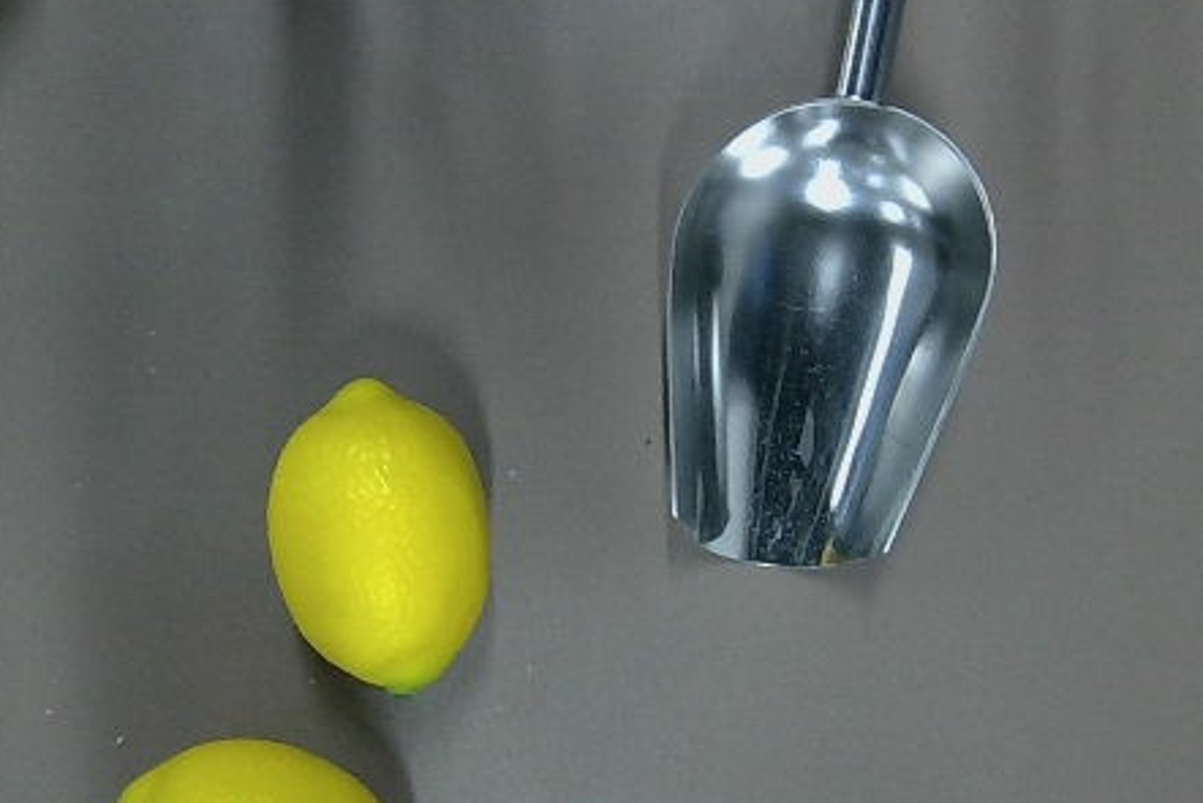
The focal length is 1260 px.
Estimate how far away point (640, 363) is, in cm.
41.4
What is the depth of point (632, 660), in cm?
41.3
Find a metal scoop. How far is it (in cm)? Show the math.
Pixel: (831, 249)
Edge pixels: (740, 136), (991, 226)
Size in the image = √((991 − 740)² + (226 − 136)²) = 267 px
Physical size ≈ 8.0 cm
Depth = focal length × physical size / size in the image = 1260 × 8.0 / 267 = 37.8 cm
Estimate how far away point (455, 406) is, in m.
0.41
